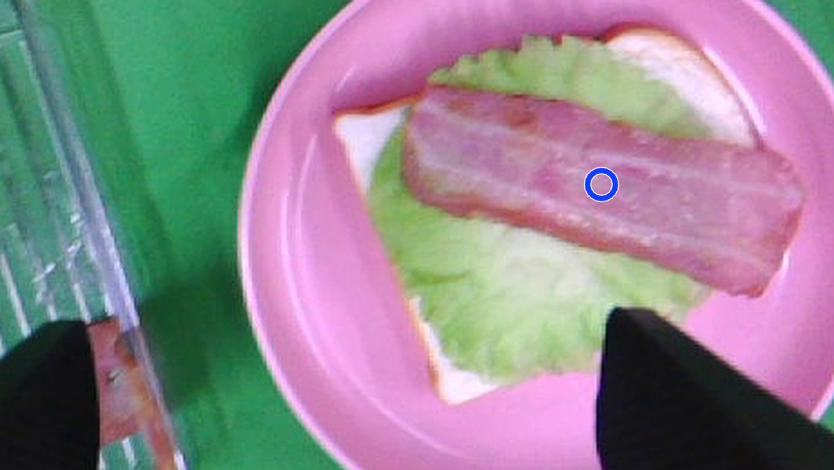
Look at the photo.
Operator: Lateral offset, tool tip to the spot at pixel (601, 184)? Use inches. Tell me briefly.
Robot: Around 3.4 inches to the right.
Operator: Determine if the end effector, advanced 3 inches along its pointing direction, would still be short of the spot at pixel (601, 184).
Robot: Yep.
